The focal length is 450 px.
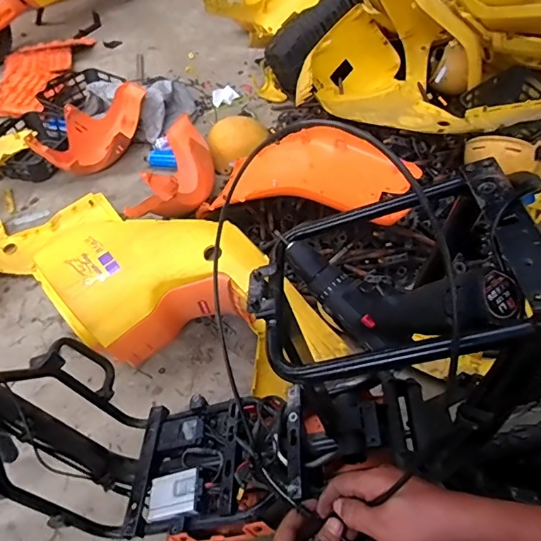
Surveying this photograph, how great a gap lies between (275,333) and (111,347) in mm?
628

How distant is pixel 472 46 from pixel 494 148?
1.341 feet

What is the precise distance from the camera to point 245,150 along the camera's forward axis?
157.9cm

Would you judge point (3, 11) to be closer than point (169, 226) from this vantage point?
No

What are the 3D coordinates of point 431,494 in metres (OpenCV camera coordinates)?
(0.153, 0.211, 0.426)

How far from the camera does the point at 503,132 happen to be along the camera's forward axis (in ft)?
4.403

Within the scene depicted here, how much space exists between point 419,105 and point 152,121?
99.1cm

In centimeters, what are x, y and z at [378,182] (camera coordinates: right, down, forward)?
(31.3, -25.4, 130.1)

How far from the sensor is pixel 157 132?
1.754 meters

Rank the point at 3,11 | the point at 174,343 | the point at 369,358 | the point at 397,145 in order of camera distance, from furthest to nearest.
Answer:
1. the point at 3,11
2. the point at 397,145
3. the point at 174,343
4. the point at 369,358

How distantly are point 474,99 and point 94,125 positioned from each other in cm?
137.0

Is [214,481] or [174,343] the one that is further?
[174,343]

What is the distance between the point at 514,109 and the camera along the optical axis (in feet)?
4.445

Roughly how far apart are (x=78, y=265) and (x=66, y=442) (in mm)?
401

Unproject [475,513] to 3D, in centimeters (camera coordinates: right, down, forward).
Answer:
(18.6, 22.0, 40.9)

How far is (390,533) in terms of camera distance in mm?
417

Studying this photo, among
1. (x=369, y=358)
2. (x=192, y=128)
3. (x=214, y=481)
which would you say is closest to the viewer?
(x=369, y=358)

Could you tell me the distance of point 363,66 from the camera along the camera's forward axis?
5.514ft

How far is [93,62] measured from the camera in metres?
2.295

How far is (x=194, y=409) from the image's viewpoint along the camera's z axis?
856mm

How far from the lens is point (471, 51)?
1.418 m

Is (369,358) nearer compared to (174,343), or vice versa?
(369,358)

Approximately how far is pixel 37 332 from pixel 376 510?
1.079 metres
